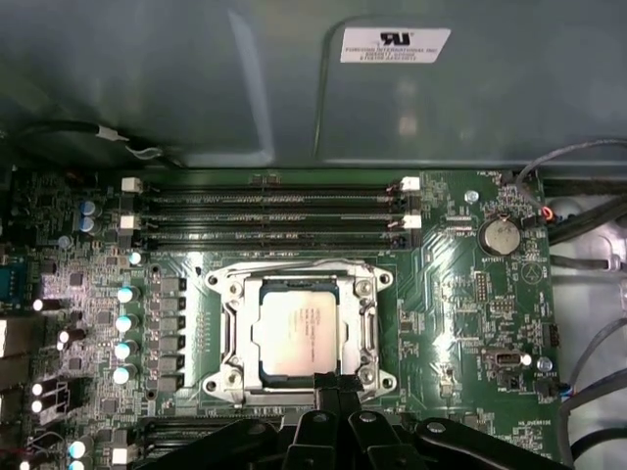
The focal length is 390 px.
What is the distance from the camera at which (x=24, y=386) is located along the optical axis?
201 mm

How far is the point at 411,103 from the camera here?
15.0cm

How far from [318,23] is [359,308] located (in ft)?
0.467

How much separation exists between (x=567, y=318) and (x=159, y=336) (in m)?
0.237

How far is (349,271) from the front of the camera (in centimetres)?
21.2

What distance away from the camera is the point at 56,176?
0.713 feet

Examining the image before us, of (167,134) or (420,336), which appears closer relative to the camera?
(167,134)

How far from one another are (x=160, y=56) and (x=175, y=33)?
0.014 meters

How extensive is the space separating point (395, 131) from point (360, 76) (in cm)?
5.2

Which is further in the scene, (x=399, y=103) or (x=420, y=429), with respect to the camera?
(x=399, y=103)

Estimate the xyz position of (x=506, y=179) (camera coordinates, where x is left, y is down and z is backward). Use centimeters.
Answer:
(-11.1, -3.5, -22.2)

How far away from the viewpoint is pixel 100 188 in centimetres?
21.7

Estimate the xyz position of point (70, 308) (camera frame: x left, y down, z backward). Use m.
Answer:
(0.132, 0.037, -0.208)

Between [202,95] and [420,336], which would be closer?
[202,95]

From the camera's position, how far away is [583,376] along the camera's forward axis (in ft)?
0.738

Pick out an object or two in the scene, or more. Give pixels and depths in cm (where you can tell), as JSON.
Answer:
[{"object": "cpu cover", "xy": [233, 332], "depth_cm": 20.4}, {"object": "coin battery", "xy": [502, 235], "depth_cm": 21.4}, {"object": "thin wire lever", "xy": [294, 265]}]

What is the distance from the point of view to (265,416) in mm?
203

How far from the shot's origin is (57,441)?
19.7 cm
